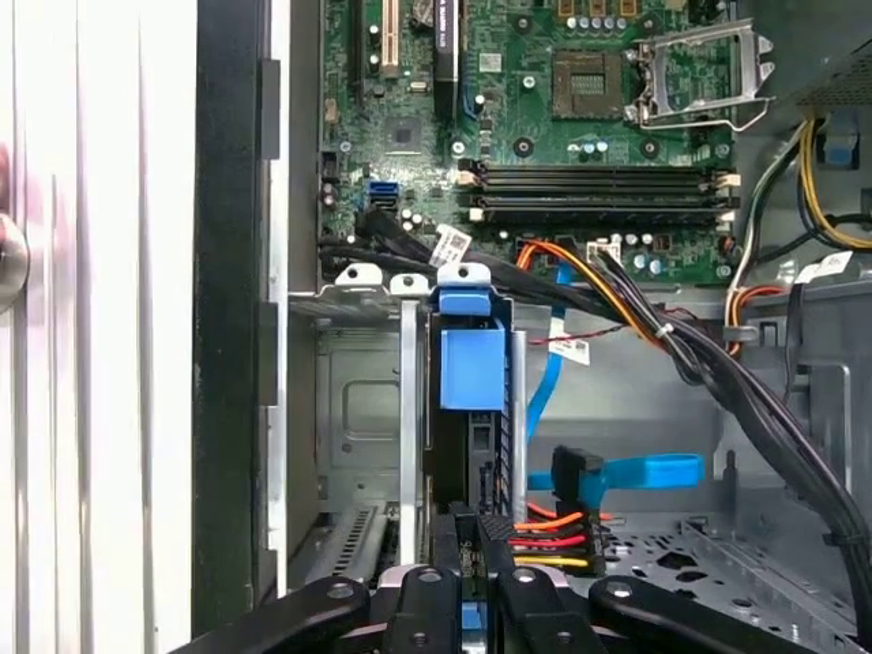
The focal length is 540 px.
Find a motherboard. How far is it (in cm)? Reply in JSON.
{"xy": [480, 116], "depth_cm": 32.3}
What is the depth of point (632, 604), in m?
0.104
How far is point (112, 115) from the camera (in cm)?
34.2
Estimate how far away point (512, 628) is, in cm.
9.7
